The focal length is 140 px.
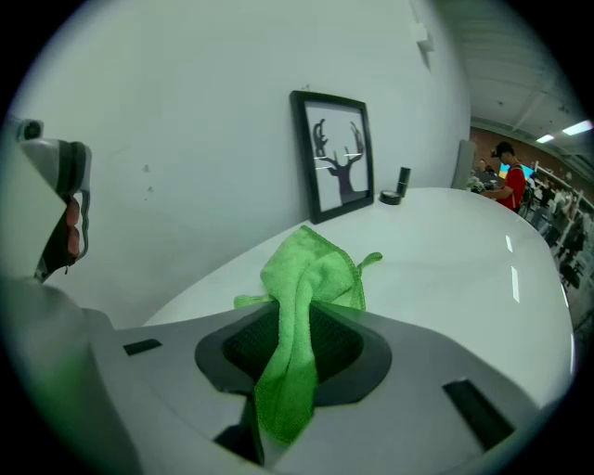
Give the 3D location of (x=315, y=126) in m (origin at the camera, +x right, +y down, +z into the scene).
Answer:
(0.026, -0.161, 0.174)

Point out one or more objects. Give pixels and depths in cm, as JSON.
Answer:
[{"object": "green cloth", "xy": [302, 277], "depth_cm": 11.6}]

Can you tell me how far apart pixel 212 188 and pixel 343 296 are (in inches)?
8.28

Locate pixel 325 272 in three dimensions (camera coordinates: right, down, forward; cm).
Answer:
(2.4, 3.1, 11.7)

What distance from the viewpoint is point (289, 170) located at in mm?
212

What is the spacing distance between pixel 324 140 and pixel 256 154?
0.342 ft

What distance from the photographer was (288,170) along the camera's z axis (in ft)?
0.69

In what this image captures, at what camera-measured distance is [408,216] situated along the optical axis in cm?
22.8

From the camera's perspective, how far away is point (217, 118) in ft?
0.44

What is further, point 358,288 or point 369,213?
point 369,213

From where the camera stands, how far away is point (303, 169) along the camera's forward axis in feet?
0.72

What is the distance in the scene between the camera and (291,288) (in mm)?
112

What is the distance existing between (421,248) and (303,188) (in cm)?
20.8

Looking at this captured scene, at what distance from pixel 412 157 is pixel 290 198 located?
0.44 m

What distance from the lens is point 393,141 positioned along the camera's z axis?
27.6 cm

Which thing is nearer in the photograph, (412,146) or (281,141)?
(281,141)

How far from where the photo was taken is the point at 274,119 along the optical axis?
0.17 m

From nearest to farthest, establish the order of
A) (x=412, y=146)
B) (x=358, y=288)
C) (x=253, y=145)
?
(x=358, y=288) < (x=253, y=145) < (x=412, y=146)
